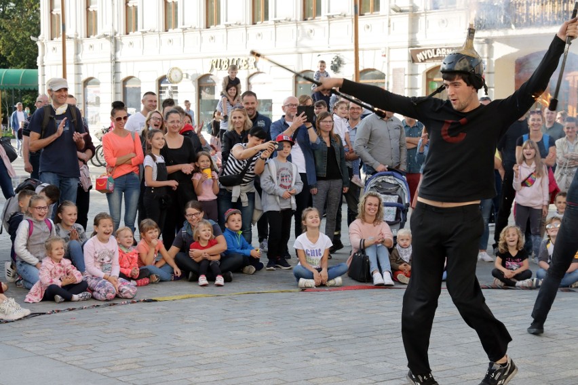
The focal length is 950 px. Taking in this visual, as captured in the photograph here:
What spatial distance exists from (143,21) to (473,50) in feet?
111

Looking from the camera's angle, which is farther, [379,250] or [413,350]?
[379,250]

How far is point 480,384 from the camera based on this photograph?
18.6ft

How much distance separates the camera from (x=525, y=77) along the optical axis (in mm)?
24828

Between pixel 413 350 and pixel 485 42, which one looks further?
pixel 485 42

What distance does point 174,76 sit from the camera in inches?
1458

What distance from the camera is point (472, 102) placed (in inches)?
222

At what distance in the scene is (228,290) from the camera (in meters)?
9.60

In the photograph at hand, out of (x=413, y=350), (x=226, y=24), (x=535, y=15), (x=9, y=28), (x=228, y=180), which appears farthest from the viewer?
(x=9, y=28)

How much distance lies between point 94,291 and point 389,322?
9.43 ft

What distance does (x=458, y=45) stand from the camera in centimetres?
2727

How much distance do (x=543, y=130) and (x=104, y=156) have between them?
20.4ft

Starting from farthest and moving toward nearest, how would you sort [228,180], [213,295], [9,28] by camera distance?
[9,28] > [228,180] > [213,295]

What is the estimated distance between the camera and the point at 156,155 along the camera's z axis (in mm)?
10930

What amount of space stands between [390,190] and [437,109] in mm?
6080

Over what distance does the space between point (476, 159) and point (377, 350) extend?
188cm

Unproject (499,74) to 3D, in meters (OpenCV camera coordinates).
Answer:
(5.84, -3.28, 26.36)

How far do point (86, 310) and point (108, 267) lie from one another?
100 centimetres

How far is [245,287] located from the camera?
979 cm

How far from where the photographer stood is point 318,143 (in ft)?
38.3

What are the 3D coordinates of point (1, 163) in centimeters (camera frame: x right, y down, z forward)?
(-343, -34, 1134)

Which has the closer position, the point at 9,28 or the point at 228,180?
the point at 228,180

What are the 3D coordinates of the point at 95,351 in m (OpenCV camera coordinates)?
(-1.38, 1.14, 6.79)
